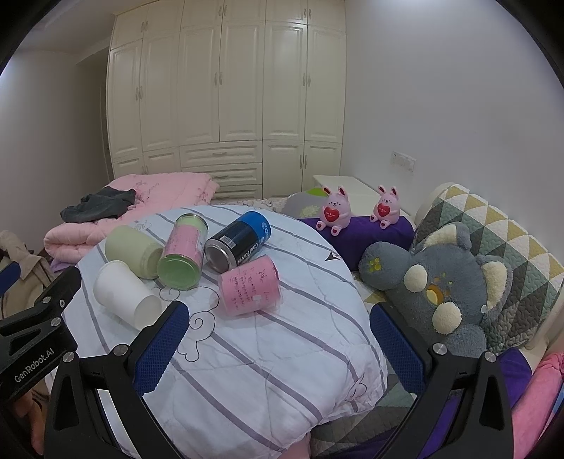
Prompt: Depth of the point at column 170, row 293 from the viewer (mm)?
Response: ~284 mm

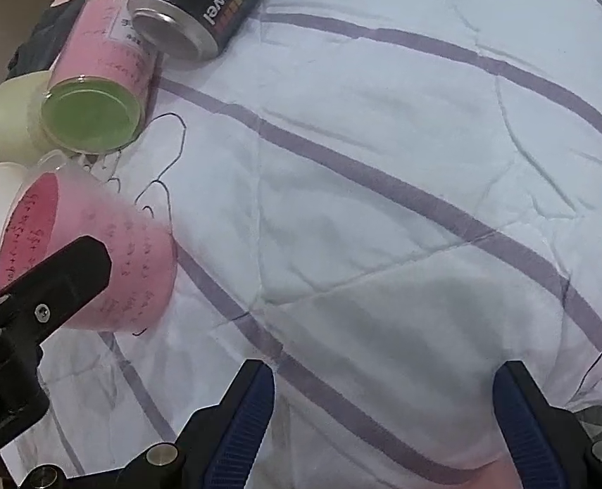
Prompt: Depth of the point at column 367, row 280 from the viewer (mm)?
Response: ~133 mm

